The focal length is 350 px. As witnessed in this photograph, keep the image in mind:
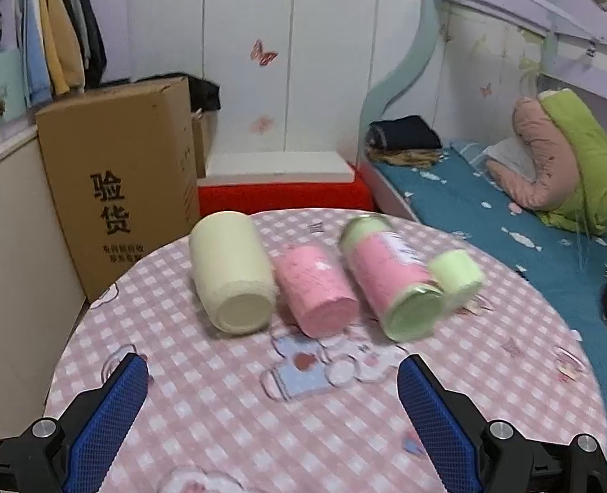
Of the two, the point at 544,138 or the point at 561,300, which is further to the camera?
the point at 544,138

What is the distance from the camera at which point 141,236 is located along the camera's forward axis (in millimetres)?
1038

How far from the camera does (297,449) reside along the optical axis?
0.728ft

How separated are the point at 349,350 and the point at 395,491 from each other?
13.7 centimetres

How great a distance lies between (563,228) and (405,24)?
1.178m

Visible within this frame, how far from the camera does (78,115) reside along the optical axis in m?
0.775

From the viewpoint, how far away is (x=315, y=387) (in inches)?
10.63

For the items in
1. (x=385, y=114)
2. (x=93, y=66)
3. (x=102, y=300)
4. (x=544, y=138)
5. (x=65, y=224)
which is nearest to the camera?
(x=102, y=300)

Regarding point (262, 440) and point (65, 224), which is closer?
point (262, 440)

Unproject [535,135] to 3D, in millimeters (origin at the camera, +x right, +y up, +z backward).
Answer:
(1033, 500, -1229)

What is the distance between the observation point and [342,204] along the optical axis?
1.496m

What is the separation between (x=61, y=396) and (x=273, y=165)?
1.385 meters

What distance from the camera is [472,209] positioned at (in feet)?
3.993

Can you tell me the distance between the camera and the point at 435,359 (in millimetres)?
299

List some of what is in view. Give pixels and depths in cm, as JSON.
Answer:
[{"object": "pink checked cloth", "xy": [273, 442], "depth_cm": 22.6}, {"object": "red bench", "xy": [278, 194], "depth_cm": 141.6}, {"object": "small green cup", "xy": [456, 276], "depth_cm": 32.6}, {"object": "pale yellow cup", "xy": [231, 273], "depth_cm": 28.8}, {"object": "cardboard box", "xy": [121, 183], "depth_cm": 92.5}, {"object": "pink cup", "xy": [315, 290], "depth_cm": 29.3}]

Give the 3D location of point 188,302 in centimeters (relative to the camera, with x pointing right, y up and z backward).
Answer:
(-12.0, -5.8, -34.5)

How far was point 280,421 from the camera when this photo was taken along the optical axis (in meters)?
0.242

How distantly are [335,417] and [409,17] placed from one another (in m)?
1.762
